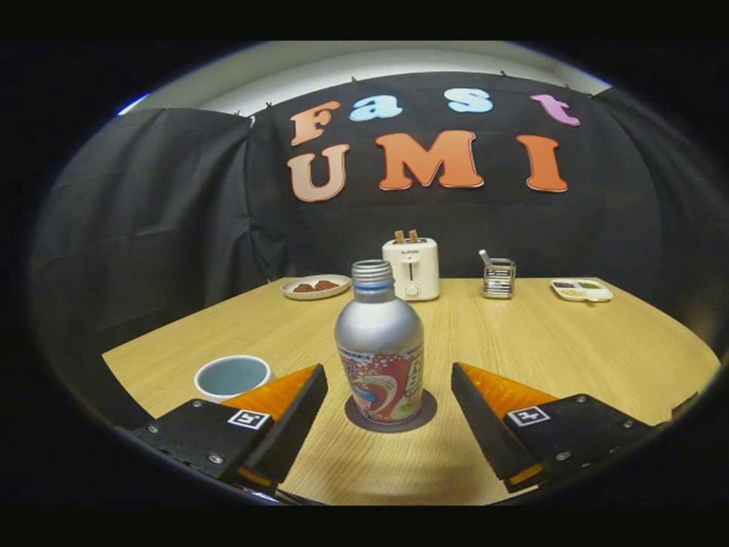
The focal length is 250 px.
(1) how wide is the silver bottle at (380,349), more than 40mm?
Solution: yes
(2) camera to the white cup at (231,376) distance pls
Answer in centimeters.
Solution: 18.6cm or so.
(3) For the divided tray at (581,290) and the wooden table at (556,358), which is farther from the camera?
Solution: The divided tray sits farther back.
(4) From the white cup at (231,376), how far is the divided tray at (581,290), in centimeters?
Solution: About 76.1cm.
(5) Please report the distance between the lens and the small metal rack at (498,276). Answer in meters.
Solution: Close to 0.581m.
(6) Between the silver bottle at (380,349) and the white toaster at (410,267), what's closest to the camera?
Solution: The silver bottle, it seems.
